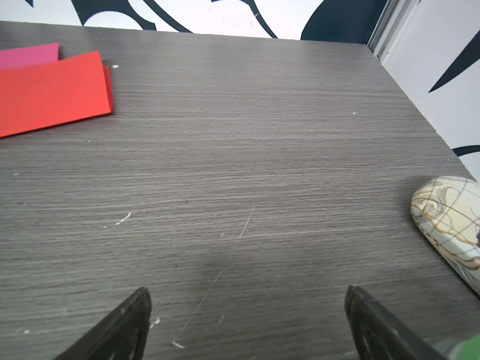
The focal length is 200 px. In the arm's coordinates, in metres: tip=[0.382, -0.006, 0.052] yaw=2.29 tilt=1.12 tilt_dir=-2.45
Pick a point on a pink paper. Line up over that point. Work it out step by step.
Pink paper: pixel (23, 56)
Spot straight below the gripper: (252, 309)
Gap right in the image ≈ -0.292 m
Gap up in the image ≈ 0.249 m
Image right, in the arm's axes = (cos(yaw), sin(yaw)) = (cos(2.29), sin(2.29)) = (-0.659, 0.752)
Image up, in the arm's axes = (-sin(yaw), cos(yaw)) = (-0.752, -0.659)
Move = gap right * image right + gap up * image up = -0.292 * (-0.659, 0.752) + 0.249 * (-0.752, -0.659) = (0.005, -0.384) m
New position = tip + move = (0.382, -0.006) + (0.005, -0.384) = (0.387, -0.390) m
Length of the move = sqrt(0.005^2 + (-0.384)^2) = 0.384 m
Lined up to begin with (within 0.02 m)? 0.384 >= 0.02, so no
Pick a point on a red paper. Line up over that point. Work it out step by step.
Red paper: pixel (31, 98)
Spot straight below the gripper: (252, 309)
Gap right in the image ≈ -0.229 m
Gap up in the image ≈ 0.168 m
Image right, in the arm's axes = (cos(yaw), sin(yaw)) = (cos(2.29), sin(2.29)) = (-0.659, 0.752)
Image up, in the arm's axes = (-sin(yaw), cos(yaw)) = (-0.752, -0.659)
Move = gap right * image right + gap up * image up = -0.229 * (-0.659, 0.752) + 0.168 * (-0.752, -0.659) = (0.025, -0.283) m
New position = tip + move = (0.382, -0.006) + (0.025, -0.283) = (0.407, -0.289) m
Length of the move = sqrt(0.025^2 + (-0.283)^2) = 0.284 m
Lined up to begin with (within 0.02 m)? 0.284 >= 0.02, so no
